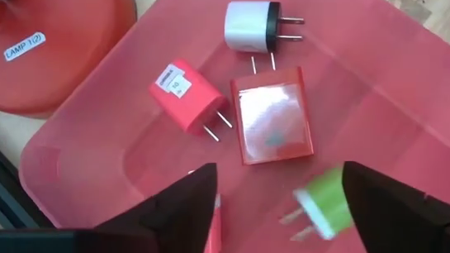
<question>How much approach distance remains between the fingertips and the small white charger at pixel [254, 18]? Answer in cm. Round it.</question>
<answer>Around 9 cm</answer>
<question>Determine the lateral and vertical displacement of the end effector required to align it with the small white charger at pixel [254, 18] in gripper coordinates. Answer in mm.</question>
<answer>13 mm to the left; 63 mm up</answer>
